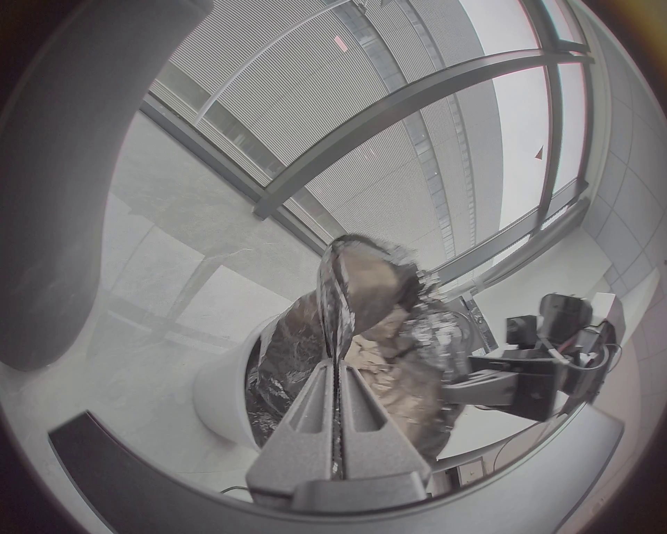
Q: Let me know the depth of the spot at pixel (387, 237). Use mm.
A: Looking through the camera, the spot at pixel (387, 237) is about 1067 mm away.
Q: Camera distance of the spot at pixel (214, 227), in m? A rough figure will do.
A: The estimated depth of the spot at pixel (214, 227) from the camera is 0.47 m.
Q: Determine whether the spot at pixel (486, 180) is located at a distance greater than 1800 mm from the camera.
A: No.
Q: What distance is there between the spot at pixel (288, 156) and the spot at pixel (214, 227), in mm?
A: Measured in 3D, the distance from the spot at pixel (288, 156) to the spot at pixel (214, 227) is 408 mm.
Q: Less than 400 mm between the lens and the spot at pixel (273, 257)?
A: No.
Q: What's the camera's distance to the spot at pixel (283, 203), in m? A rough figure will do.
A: From where the picture was taken, the spot at pixel (283, 203) is about 0.80 m away.
